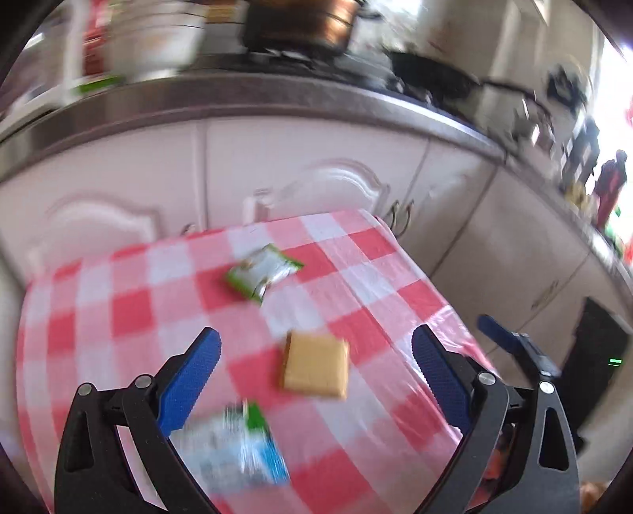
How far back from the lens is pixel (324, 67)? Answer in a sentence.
The distance between the lens and pixel (324, 67) is 39.1 cm.
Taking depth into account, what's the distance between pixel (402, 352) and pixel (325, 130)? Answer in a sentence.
Measured point to point, pixel (402, 352) and pixel (325, 130) are 30.6 cm apart.
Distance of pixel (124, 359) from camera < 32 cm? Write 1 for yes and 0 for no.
1
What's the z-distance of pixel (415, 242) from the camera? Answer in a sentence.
In camera coordinates, pixel (415, 242) has a depth of 68.5 cm.
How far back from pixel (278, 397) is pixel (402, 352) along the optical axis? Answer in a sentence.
How much farther pixel (402, 352) is than pixel (278, 397) from the camera: 5.6 cm.
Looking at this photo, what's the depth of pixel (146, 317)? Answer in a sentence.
Looking through the camera, pixel (146, 317) is about 20.3 cm away.
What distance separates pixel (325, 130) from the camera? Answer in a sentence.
From the lens, pixel (325, 130) is about 31.2 cm away.
